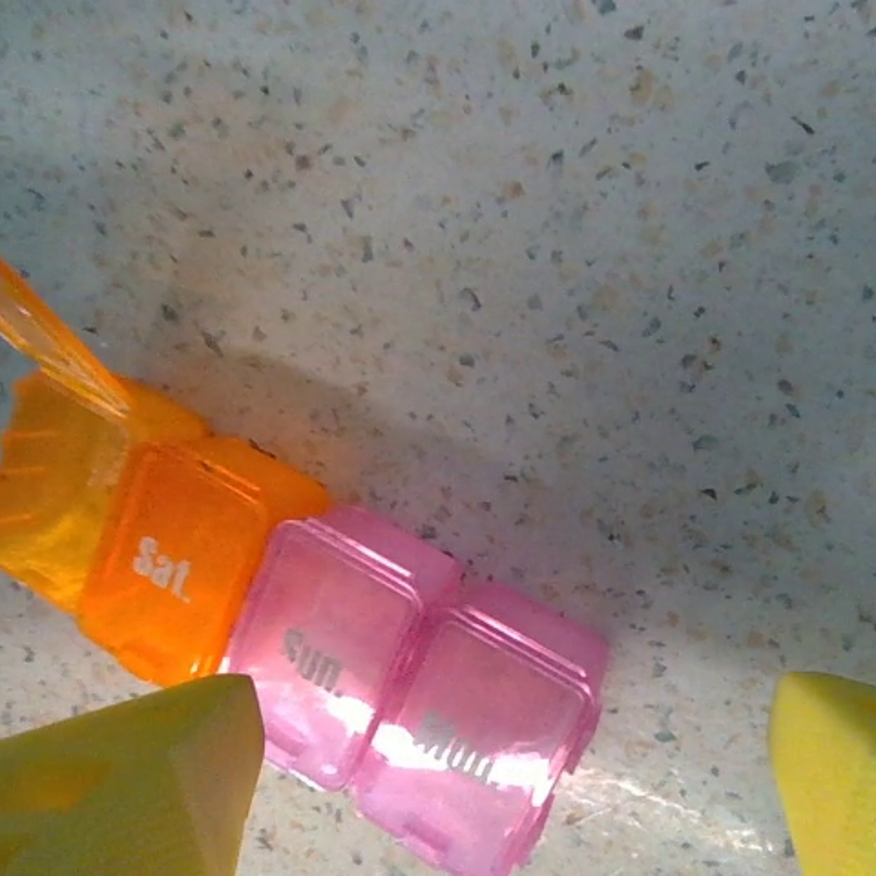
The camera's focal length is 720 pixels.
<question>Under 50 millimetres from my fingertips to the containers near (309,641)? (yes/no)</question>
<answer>yes</answer>
